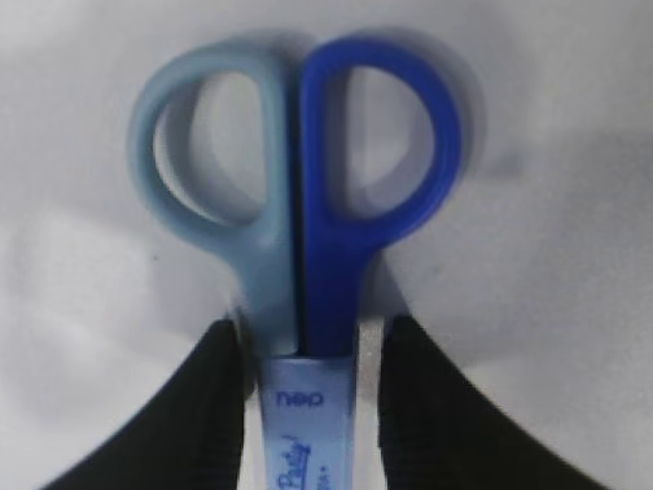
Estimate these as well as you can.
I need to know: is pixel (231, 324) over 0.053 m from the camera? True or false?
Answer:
true
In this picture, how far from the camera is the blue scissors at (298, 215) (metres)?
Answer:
0.106 m
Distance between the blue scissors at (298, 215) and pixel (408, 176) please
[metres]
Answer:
0.020 m
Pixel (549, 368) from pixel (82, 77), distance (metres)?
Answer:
0.098 m
